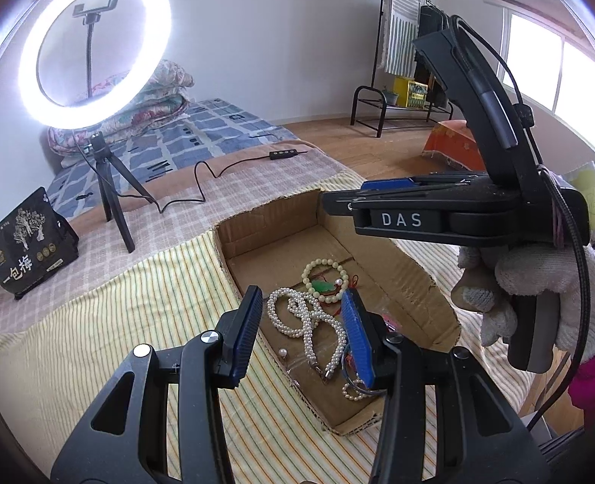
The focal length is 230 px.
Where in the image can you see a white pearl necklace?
[299,316]

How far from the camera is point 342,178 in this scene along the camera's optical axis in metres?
0.46

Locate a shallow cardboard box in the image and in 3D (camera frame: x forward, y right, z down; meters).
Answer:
(413,282), at (0.241, 0.132, 0.047)

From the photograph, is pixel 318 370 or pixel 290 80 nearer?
pixel 318 370

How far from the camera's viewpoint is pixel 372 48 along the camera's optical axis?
5.008ft

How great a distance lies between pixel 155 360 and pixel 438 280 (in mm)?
345

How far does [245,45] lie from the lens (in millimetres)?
1116

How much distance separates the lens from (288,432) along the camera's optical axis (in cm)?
16.5

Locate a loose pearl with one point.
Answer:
[283, 352]

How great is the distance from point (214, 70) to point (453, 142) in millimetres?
1643

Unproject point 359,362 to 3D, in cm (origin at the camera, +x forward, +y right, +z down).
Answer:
(7.6, 2.3, 4.4)

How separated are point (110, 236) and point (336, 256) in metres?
0.40

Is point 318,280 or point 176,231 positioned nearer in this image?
point 318,280

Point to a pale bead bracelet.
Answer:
(322, 278)

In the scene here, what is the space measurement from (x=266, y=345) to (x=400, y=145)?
5.909 feet

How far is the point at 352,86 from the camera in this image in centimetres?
176.3

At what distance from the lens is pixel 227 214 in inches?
15.02

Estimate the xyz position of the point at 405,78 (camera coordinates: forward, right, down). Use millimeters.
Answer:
(1553, 980, -1469)

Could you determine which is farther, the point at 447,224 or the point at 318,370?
the point at 318,370

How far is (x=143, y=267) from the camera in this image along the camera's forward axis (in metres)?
0.28

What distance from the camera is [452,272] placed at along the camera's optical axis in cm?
30.3
